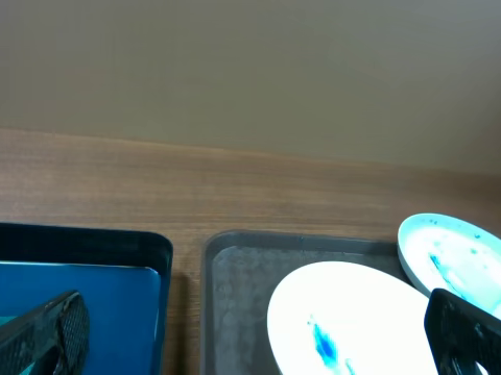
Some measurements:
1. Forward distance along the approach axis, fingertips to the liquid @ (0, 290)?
about 14.0 centimeters
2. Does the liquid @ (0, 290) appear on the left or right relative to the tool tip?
left
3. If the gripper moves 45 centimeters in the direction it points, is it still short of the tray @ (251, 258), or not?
no
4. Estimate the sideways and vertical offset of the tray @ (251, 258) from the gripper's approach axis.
left 0.7 centimeters; down 16.1 centimeters
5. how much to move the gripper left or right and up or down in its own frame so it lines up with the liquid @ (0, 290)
left 21.1 centimeters; down 12.5 centimeters
